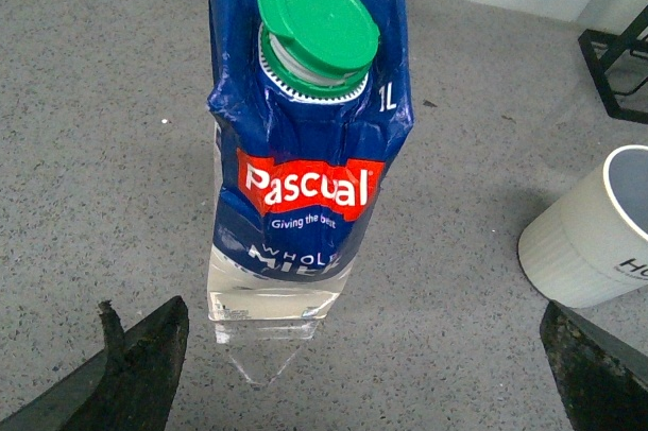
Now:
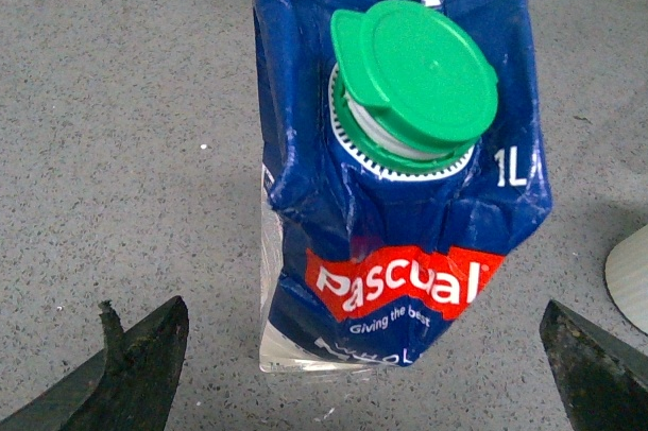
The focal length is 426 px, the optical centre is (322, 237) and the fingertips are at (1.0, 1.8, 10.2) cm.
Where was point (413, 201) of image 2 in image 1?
[318, 120]
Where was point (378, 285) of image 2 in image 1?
[294, 190]
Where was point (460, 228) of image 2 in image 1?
[353, 143]
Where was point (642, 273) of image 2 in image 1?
[544, 243]
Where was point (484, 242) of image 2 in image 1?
[370, 152]
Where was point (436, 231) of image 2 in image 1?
[336, 147]
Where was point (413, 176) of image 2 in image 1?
[317, 99]
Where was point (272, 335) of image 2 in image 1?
[216, 261]
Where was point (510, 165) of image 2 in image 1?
[387, 95]
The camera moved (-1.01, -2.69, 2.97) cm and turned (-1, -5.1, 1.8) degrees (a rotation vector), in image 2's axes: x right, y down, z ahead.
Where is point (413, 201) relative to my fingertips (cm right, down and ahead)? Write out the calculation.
Same point in image 1: (318, 120)
Lens distortion: small
Without the rotation = (318, 120) rotated by (1, 5.1, -1.8) degrees = (352, 111)
Shift in y = 111 − 201 = -90 px
Pixels from centre = 111 − 237 = -126 px
Depth = (focal length × move down − pixels from centre × move ahead) ÷ shift = (426 × (-2.69) − (-126) × 2.97) ÷ (-90) = (-1145.94 − (-374.22)) ÷ (-90) = -771.72 ÷ (-90) = 8.6 cm
Right of the camera = (x − centre x) × depth ÷ focal length = (413 − 322) × 8.6 ÷ 426 = 1.8 cm
Down from the camera = (y − centre y) × depth ÷ focal length = (201 − 237) × 8.6 ÷ 426 = -0.7 cm
Offset = (right, down, depth) − fingertips = (1.8, -0.7, 8.6) − (1.0, 1.8, 10.2) = (0.8, -2.5, -1.6) cm
Between the fingers? no
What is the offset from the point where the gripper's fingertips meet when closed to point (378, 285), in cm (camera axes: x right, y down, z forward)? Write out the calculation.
Same point in image 1: (294, 190)
Lens distortion: small
Without the rotation = (294, 190) rotated by (1, 5.1, -1.8) degrees = (330, 183)
Shift in y = 183 − 285 = -102 px
Pixels from centre = 183 − 237 = -54 px
Depth = (focal length × move down − pixels from centre × move ahead) ÷ shift = (426 × (-2.69) − (-54) × 2.97) ÷ (-102) = (-1145.94 − (-160.38)) ÷ (-102) = -985.56 ÷ (-102) = 9.7 cm
Right of the camera = (x − centre x) × depth ÷ focal length = (378 − 322) × 9.7 ÷ 426 = 1.3 cm
Down from the camera = (y − centre y) × depth ÷ focal length = (285 − 237) × 9.7 ÷ 426 = 1.1 cm
Offset = (right, down, depth) − fingertips = (1.3, 1.1, 9.7) − (1.0, 1.8, 10.2) = (0.3, -0.7, -0.5) cm
Between the fingers? yes
